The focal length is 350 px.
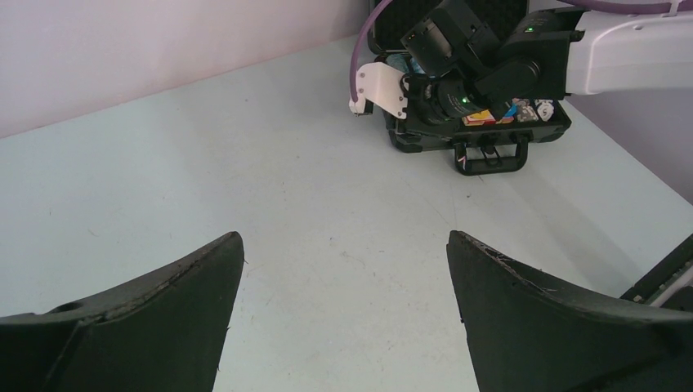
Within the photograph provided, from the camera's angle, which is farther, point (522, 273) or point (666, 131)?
point (666, 131)

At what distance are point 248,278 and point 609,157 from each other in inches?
27.39

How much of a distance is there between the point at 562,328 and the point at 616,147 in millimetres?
799

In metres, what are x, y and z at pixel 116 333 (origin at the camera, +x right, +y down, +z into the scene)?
(-0.045, 0.027, 0.068)

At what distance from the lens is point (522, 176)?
62.4 centimetres

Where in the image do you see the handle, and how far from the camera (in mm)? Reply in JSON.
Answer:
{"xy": [489, 159], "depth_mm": 606}

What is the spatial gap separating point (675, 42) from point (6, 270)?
745mm

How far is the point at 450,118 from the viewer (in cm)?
42.5

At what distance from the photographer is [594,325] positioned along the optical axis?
61 millimetres

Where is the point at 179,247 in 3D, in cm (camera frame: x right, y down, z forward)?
(-23.7, 7.1, 49.2)

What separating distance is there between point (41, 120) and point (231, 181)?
1.098 feet

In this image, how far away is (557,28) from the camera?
0.313 metres

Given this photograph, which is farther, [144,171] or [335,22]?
[335,22]

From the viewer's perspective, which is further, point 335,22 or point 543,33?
point 335,22

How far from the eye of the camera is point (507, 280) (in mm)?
94

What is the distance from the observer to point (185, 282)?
0.315ft

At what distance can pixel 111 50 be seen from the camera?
1.796 feet

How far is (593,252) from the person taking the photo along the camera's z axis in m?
0.559
